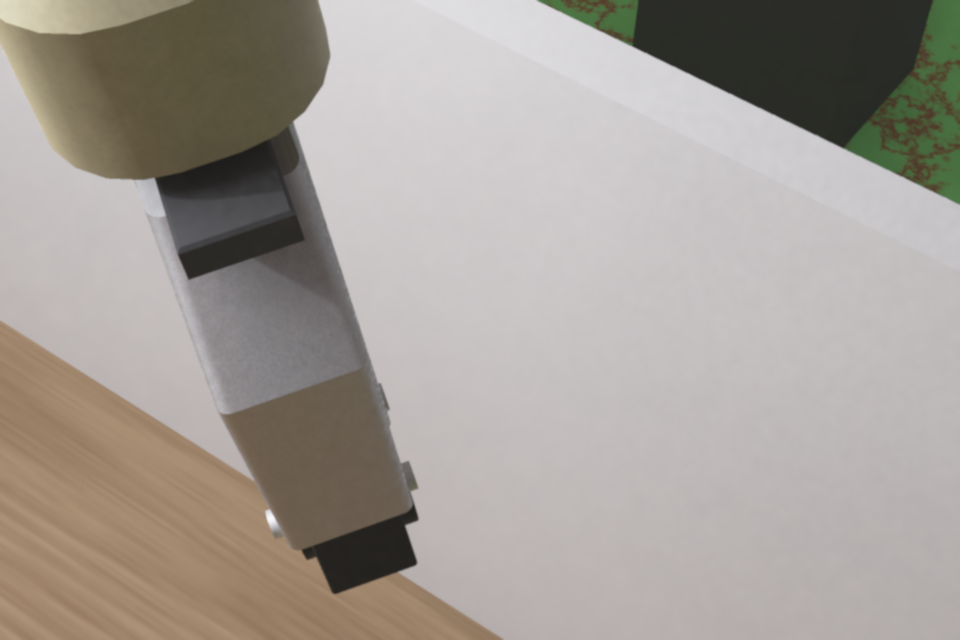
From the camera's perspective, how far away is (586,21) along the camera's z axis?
1.978 meters

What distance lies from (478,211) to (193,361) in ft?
0.613

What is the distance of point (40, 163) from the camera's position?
0.664 m

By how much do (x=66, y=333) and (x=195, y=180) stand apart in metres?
0.521

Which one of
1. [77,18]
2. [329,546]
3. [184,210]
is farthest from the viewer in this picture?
[329,546]

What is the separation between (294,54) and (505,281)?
332 millimetres

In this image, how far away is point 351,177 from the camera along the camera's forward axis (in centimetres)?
55.9

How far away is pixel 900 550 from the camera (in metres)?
0.512

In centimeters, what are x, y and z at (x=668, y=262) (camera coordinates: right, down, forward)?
(4.9, -1.5, 49.8)

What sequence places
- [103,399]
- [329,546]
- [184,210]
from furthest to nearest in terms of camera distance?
[103,399], [329,546], [184,210]

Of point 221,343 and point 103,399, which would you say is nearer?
point 221,343

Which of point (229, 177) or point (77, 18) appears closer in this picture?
point (77, 18)

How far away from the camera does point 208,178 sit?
8.84 inches

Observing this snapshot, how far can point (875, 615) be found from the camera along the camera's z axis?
1.757 feet

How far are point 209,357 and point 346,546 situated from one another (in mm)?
92

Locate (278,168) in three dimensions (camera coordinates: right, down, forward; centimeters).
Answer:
(-2.3, -1.8, 22.4)

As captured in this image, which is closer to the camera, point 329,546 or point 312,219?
point 312,219

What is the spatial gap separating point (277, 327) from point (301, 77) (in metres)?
0.032

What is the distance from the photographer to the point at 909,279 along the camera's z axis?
451 millimetres

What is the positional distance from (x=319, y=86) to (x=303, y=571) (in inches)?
18.85

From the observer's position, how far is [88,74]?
0.204m

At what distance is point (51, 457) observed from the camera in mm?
714

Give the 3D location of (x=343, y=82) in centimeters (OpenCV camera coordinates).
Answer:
(-3.8, -6.6, 53.5)
